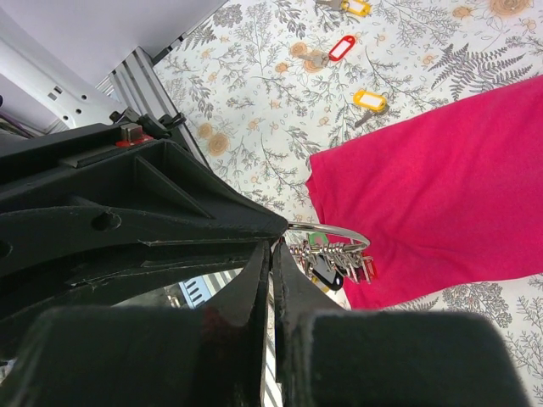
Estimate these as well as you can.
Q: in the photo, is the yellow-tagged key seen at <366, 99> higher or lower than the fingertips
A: Higher.
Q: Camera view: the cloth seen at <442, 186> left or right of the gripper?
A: Right.
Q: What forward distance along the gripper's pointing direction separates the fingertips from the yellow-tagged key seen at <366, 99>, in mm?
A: 335 mm.
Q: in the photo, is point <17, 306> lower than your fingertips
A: Yes.
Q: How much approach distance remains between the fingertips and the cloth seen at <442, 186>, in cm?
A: 19 cm.
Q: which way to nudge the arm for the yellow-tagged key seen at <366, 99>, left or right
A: Right.
